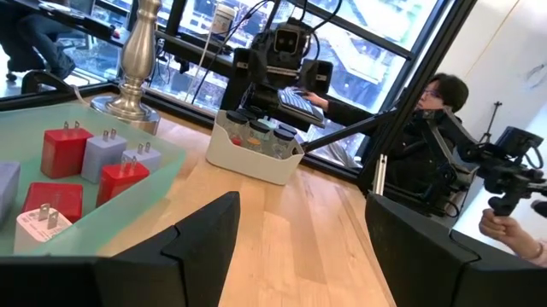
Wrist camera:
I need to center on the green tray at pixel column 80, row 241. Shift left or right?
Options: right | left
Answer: left
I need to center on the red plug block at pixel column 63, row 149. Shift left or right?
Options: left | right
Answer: left
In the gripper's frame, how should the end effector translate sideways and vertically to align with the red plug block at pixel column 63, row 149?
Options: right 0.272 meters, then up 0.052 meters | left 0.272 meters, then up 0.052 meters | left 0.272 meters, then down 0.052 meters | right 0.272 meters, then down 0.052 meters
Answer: left 0.272 meters, then down 0.052 meters
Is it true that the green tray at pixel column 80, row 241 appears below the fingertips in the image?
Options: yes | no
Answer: yes
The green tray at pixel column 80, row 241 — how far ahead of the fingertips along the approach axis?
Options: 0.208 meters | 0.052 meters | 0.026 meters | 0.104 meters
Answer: 0.104 meters
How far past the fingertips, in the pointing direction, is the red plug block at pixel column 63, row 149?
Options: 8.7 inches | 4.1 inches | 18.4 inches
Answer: 8.7 inches
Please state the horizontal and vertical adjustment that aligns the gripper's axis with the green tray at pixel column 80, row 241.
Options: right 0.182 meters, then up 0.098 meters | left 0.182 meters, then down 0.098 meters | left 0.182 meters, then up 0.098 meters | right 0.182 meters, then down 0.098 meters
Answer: left 0.182 meters, then down 0.098 meters
